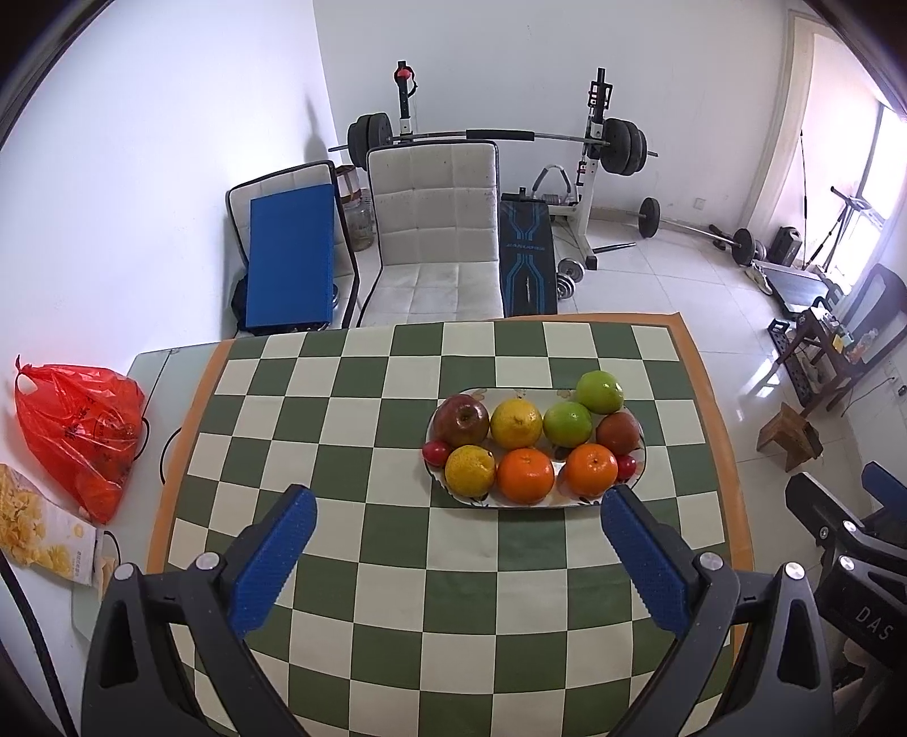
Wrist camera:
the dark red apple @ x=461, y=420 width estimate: 2.5 in
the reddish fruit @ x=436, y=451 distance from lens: 15.0 in
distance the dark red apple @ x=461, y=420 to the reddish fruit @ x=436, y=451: 1.7 in
